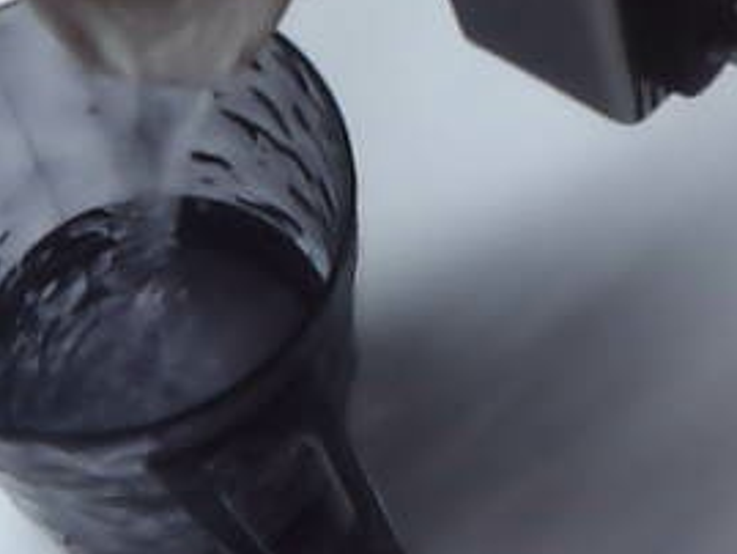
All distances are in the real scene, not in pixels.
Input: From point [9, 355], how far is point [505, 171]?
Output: 0.121 m.
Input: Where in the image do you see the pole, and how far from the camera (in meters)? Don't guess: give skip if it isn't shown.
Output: skip
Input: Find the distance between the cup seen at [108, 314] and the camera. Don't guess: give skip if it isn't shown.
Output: 0.253 m.
